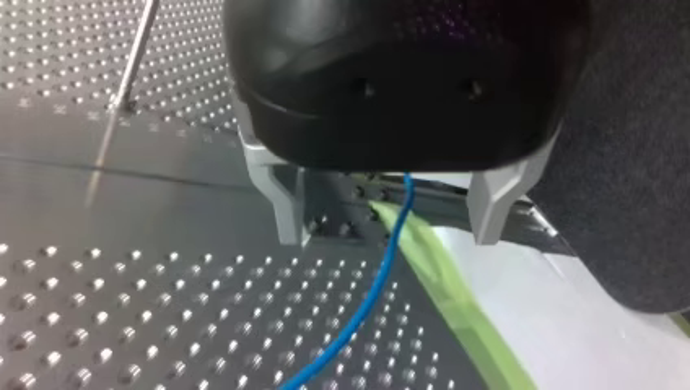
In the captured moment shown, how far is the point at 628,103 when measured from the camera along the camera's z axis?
541 millimetres

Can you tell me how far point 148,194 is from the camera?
0.306m

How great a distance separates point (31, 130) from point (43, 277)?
0.113 metres

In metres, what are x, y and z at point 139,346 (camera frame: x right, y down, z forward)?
(-0.098, 0.063, 0.230)

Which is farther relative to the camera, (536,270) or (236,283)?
(536,270)

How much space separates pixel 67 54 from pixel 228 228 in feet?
0.631

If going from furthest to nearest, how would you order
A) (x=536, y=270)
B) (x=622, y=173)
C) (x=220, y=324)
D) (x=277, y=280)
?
(x=622, y=173), (x=536, y=270), (x=277, y=280), (x=220, y=324)

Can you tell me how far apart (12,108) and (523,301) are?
16.45 inches

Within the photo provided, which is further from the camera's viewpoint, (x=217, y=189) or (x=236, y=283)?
(x=217, y=189)

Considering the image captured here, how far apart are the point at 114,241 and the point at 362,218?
0.653ft

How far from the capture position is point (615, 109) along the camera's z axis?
1.812ft

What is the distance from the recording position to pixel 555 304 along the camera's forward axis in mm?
478

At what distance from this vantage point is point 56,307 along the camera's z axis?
0.223m

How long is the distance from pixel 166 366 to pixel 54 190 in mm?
120

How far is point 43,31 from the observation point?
14.90 inches

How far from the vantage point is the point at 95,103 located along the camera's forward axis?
346 millimetres

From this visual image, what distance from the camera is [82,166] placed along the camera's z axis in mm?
296

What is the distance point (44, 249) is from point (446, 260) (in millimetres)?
295

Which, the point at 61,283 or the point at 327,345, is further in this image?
the point at 327,345

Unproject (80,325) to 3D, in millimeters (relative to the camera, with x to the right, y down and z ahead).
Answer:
(-121, 52, 223)

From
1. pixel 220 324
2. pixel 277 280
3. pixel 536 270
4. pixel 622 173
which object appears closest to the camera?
pixel 220 324

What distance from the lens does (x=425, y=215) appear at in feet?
1.529

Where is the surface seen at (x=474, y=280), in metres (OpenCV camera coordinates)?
(0.107, 0.061, 0.428)
